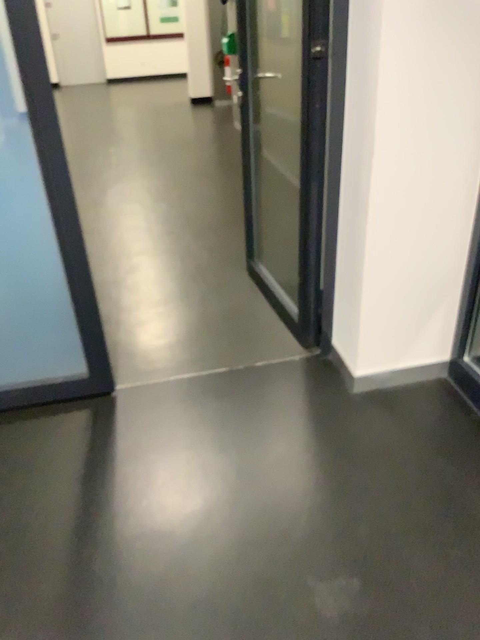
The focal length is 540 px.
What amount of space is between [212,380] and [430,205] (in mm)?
1096

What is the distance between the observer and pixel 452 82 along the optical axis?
5.44ft

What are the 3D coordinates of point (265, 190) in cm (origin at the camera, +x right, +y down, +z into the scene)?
(21, -97, 427)

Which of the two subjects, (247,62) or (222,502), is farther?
(247,62)

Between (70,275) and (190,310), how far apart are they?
0.92 metres

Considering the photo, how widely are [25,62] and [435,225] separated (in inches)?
55.9

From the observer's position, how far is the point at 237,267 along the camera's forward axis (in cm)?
325

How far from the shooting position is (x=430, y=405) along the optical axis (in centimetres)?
206

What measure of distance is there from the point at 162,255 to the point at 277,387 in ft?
5.13

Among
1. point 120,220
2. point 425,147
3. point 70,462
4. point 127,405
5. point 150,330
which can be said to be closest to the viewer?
point 425,147

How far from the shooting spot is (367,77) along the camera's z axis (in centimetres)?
164

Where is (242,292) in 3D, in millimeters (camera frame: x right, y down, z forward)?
(20, -113, 2957)

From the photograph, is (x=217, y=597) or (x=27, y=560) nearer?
(x=217, y=597)

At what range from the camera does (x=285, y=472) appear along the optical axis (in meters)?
1.80

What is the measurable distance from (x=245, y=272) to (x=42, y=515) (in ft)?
6.03

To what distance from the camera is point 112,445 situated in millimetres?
1956

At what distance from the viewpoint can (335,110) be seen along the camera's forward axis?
1979 mm

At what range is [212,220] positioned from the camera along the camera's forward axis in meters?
4.00

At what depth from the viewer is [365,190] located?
5.83 ft

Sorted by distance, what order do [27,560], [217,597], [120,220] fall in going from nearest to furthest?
[217,597] → [27,560] → [120,220]

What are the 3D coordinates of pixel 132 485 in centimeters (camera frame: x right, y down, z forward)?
(-35, 57, 178)

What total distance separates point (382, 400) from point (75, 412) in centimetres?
121

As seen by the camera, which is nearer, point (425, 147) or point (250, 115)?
point (425, 147)
